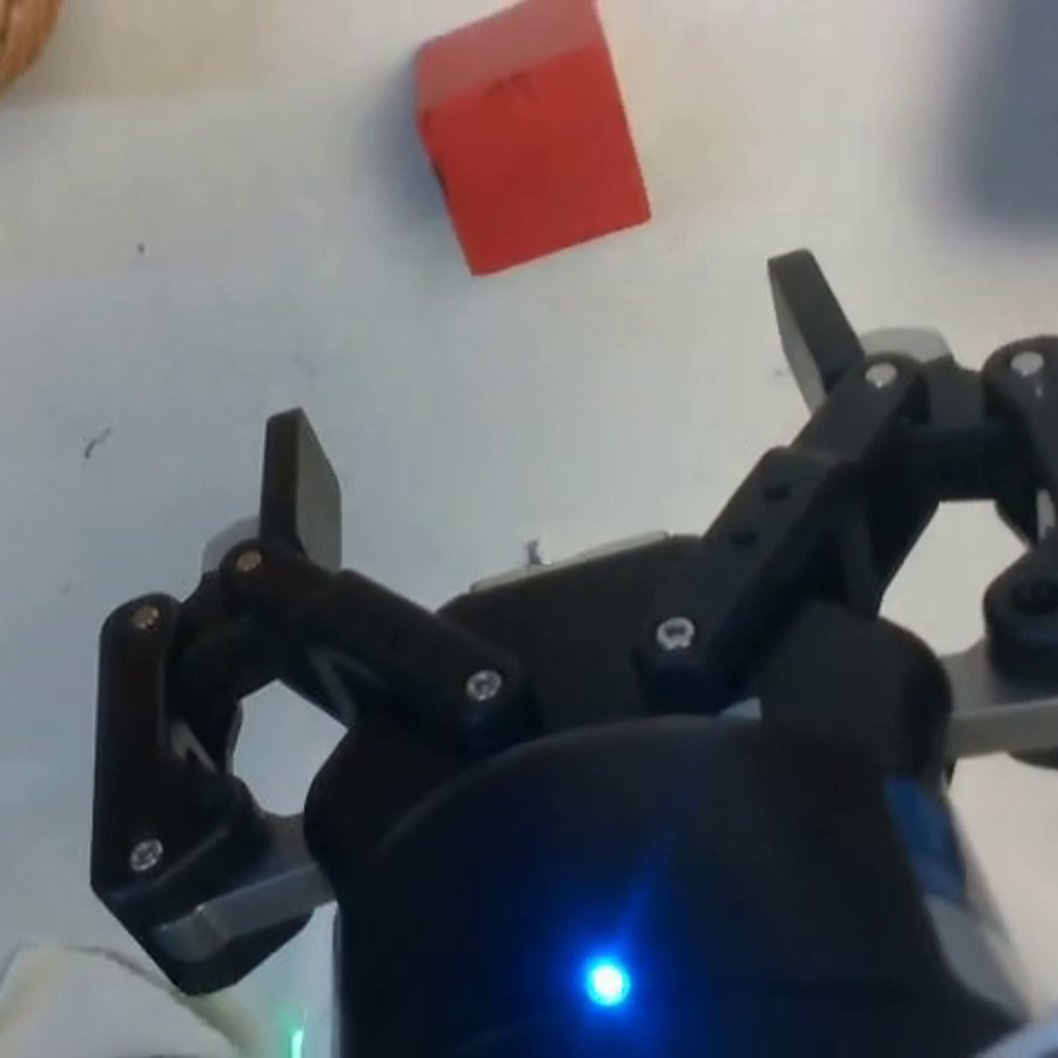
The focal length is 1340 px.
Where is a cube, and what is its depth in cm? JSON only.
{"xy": [532, 133], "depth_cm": 32.9}
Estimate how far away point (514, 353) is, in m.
0.426
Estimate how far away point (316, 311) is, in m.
0.419
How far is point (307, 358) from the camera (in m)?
0.430
